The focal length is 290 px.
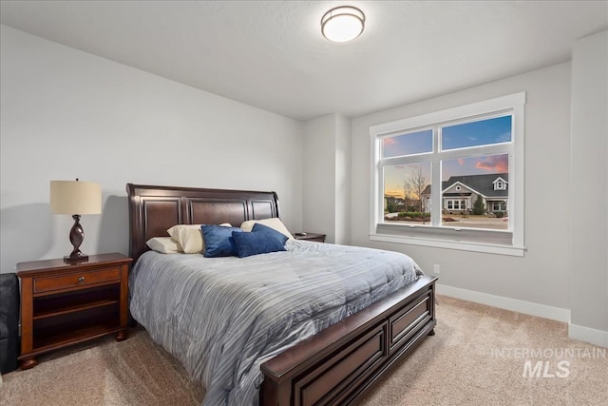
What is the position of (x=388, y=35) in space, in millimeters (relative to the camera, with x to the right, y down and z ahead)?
(724, -1440, 2459)

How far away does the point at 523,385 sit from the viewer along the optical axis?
1.91m

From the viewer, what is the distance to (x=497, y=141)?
11.4ft

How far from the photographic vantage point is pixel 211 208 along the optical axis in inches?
137

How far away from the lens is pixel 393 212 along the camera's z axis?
4.43 m

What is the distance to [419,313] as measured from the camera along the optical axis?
2.42 m

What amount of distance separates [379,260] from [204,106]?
2866mm

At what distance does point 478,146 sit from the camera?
3.60 m

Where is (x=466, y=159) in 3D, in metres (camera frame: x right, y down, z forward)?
(2.11, -0.57, 3.70)

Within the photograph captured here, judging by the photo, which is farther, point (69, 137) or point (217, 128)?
point (217, 128)

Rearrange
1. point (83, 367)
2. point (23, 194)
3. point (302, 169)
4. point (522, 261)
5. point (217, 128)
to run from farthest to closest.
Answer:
point (302, 169) → point (217, 128) → point (522, 261) → point (23, 194) → point (83, 367)

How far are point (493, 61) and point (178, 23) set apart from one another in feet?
9.83

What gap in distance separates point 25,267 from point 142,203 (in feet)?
3.35

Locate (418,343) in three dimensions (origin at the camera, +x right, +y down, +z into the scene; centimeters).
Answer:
(94, 116, 235)

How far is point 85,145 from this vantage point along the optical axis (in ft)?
9.10

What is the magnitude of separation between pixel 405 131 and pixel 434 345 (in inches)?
114

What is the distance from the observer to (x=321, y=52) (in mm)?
2742

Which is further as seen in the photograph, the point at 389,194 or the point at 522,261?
the point at 389,194

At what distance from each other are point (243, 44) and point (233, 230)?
1.76m

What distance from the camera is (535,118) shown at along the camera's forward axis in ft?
10.2

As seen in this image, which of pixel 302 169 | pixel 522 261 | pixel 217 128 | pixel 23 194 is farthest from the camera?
pixel 302 169

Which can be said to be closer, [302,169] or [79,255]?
[79,255]

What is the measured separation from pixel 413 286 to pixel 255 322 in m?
1.55
